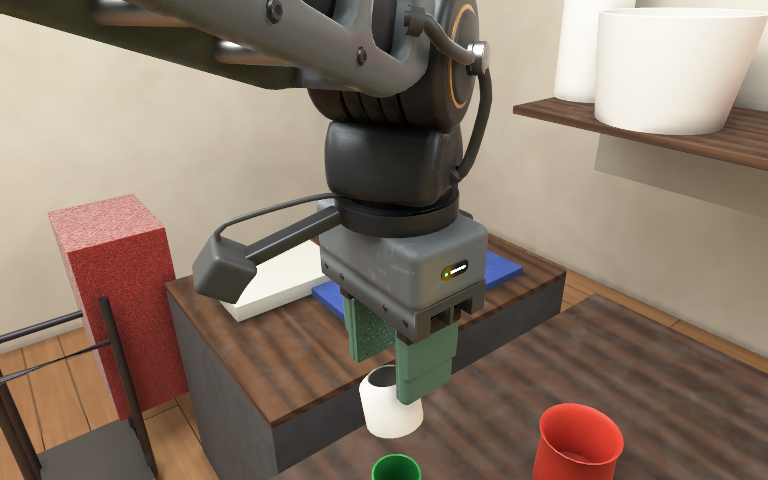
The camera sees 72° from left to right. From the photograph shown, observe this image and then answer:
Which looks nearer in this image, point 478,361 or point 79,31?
point 79,31

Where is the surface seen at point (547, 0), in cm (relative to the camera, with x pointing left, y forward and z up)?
(-70.4, 228.3, 103.2)

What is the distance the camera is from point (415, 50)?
20.4 centimetres

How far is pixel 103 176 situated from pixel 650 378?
2006 mm

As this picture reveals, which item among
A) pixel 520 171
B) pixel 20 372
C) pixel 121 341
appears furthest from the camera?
pixel 520 171

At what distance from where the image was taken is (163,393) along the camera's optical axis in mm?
1490

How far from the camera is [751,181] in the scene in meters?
1.326

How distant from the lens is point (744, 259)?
194.2 centimetres

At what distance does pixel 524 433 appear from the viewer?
0.714 metres

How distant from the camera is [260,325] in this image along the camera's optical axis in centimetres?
118.3

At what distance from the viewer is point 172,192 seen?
7.373 ft

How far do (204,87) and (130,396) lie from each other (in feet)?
4.298

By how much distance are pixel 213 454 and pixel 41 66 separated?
142.6 centimetres

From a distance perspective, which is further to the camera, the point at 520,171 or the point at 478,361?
the point at 520,171

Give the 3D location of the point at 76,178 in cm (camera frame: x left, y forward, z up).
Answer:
(116.4, 200.6, 23.3)

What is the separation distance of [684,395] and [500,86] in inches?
82.42

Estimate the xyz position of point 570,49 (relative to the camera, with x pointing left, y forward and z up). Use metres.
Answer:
(-0.466, 1.323, 0.476)

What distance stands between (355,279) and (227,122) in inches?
84.64

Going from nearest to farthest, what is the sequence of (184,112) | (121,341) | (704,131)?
(704,131)
(121,341)
(184,112)

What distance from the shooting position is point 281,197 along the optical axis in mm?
2581

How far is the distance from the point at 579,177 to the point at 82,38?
2064 millimetres

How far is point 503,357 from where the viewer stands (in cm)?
85.6

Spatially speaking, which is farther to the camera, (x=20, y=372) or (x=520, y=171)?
(x=520, y=171)
